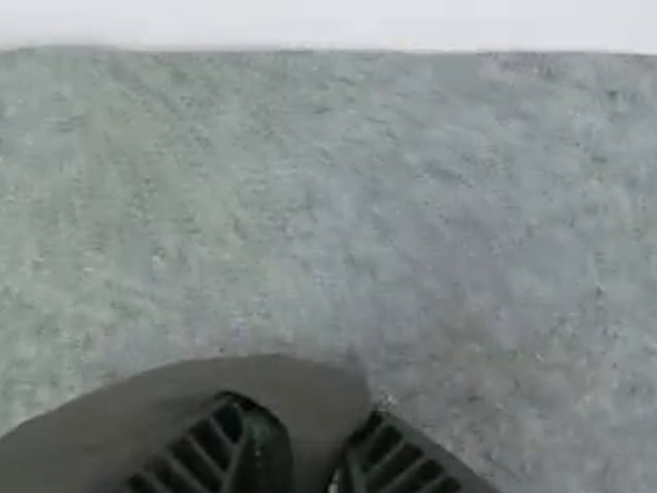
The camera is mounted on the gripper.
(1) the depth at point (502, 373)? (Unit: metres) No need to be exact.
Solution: Around 0.33 m
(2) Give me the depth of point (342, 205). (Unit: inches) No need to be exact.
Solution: Around 14 in
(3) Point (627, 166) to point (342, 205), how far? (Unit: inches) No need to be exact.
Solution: Around 5 in
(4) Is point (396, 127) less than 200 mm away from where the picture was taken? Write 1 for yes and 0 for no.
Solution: 0
